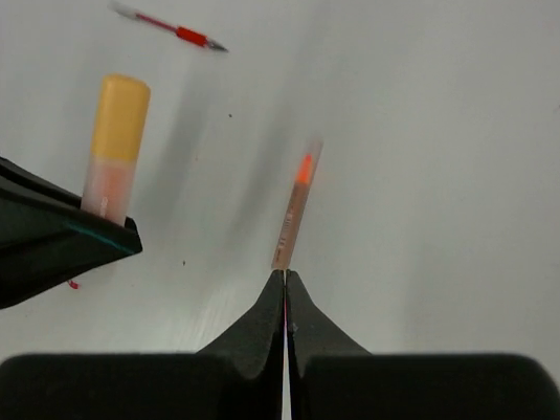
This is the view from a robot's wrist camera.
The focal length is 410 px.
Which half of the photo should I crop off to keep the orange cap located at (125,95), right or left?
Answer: Right.
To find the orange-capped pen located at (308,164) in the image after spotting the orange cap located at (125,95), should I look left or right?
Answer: Right.
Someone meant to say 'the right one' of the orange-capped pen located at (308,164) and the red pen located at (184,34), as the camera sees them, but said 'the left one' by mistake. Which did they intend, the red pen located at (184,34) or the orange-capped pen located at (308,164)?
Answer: The orange-capped pen.
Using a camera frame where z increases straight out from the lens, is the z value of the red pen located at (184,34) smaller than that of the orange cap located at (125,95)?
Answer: No.
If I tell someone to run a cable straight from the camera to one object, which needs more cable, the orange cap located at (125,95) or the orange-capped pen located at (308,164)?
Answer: The orange-capped pen.
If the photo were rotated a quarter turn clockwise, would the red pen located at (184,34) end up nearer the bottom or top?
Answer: Top.
